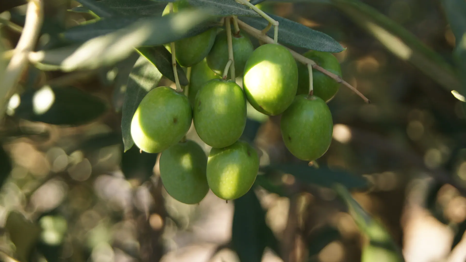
> Whats the length of the olive leaf at (122, 42)
Options: 5 centimetres | 9 centimetres
5 centimetres
> The green olive at (220, 113) less wide than 3 centimetres?
Options: No | Yes
Yes
> Is the olive leaf at (122, 42) or is the green olive at (220, 113) the farther one from the camera?
Options: the olive leaf | the green olive
the green olive
